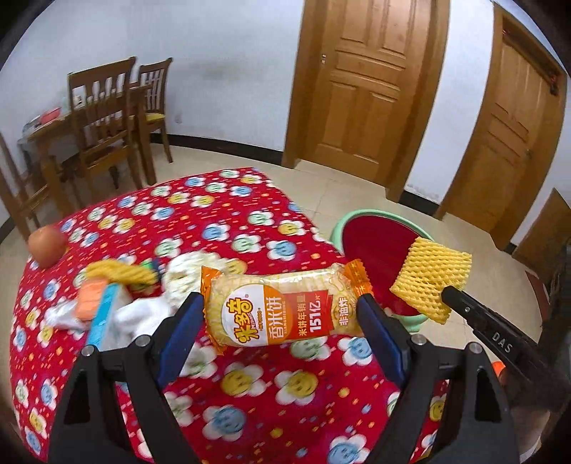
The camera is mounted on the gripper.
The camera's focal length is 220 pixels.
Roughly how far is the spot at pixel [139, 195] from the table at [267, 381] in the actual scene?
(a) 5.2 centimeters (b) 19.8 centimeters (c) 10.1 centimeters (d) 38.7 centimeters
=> (d) 38.7 centimeters
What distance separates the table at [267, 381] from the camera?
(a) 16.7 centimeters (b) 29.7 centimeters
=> (a) 16.7 centimeters
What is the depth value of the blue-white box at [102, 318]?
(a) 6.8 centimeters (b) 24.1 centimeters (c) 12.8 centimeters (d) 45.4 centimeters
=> (c) 12.8 centimeters
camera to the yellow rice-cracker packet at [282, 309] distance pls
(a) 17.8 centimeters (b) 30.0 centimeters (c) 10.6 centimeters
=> (c) 10.6 centimeters
